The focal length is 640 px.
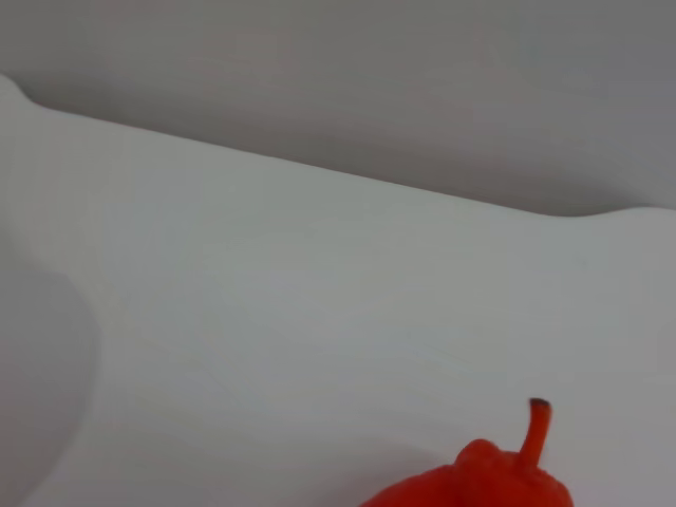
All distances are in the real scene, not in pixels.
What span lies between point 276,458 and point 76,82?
11.43 inches

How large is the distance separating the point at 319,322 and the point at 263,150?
15.3 centimetres

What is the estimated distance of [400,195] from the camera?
1.217 ft

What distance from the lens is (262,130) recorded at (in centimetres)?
40.1

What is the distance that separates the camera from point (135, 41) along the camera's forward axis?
38.2 cm

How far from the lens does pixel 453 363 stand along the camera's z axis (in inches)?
11.54

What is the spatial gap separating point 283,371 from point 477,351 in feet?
0.30

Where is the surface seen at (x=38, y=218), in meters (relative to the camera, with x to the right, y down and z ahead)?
(-0.164, -0.020, 0.345)

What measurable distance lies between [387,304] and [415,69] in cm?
12.6

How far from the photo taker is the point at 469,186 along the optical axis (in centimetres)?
39.0

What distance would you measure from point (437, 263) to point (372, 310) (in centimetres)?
4.8

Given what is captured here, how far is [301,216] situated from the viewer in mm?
358

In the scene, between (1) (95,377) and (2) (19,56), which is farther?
(2) (19,56)

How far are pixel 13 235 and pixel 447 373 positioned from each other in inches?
9.15

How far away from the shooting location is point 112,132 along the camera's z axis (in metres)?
0.40

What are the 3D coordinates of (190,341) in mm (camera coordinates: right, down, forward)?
(-71, 40, 296)

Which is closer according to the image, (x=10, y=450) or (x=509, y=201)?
(x=10, y=450)

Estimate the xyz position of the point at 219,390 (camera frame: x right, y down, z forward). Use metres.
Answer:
(-0.055, 0.059, 0.281)

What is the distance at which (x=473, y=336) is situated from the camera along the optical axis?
305 mm

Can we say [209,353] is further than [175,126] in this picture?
No

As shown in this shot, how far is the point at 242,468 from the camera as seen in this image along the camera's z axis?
10.19 inches
